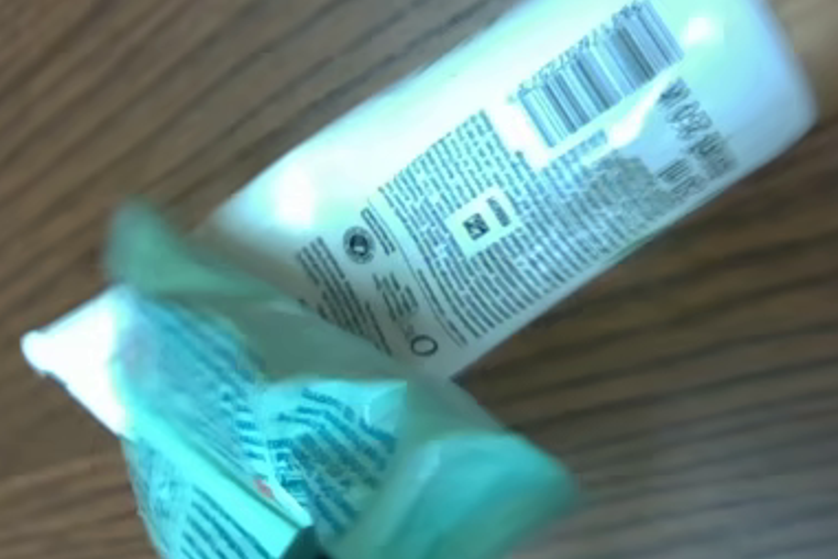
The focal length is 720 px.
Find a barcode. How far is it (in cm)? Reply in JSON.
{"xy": [627, 51], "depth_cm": 11.5}
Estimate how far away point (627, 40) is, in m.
0.12
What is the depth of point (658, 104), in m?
0.12
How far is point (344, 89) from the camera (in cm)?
18.0
